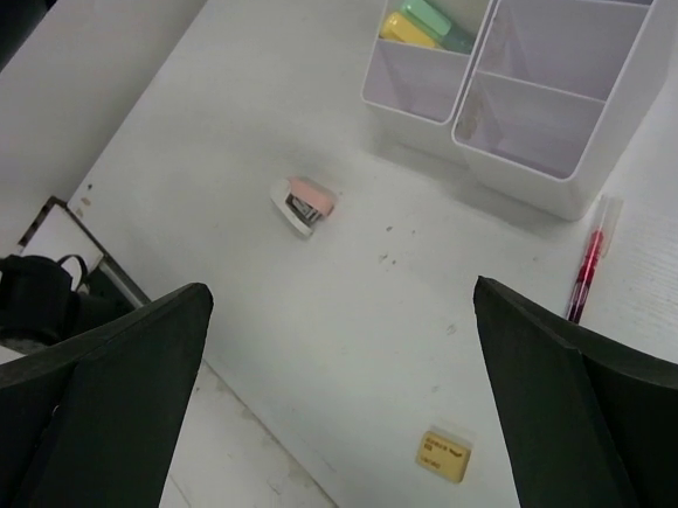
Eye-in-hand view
Considering only the image's vertical axis, the way the yellow highlighter at pixel column 398, row 28 lies from the red pen at pixel column 608, row 209 is up.
The photo shows the red pen at pixel column 608, row 209, relative to the yellow highlighter at pixel column 398, row 28, on the right.
